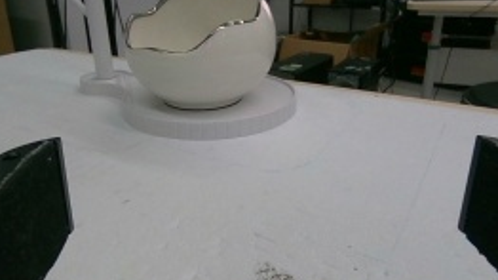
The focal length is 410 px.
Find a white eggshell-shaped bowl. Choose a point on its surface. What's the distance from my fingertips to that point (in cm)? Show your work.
Where the fingertips would meet: at (252, 161), depth: about 11.2 cm
White eggshell-shaped bowl: at (179, 63), depth: about 31.6 cm
Ahead = object depth - fingertip depth = 31.6 - 11.2 = 20.4 cm
Right of the fingertips: about -3.9 cm
Down from the fingertips: about -6.2 cm
Straight-line distance = sqrt(ahead^2 + right^2 + down^2) = sqrt(20.4^2 + (-3.9)^2 + (-6.2)^2) = 21.7 cm
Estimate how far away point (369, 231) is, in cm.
21.4
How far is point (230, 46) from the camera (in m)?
0.312
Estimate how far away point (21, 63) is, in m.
0.628
